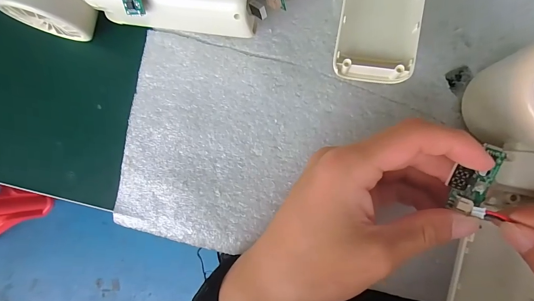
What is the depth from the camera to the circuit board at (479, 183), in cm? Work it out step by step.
Edges: (486, 144), (463, 212)
Real size parallel to the image plane ≈ 3.6 cm
Size in the image = √((486 − 463)² + (212 − 144)²) = 72 px
Focal length ≈ 290 px
Distance = focal length × real size / size in the image = 290 × 3.6 / 72 = 14.5 cm
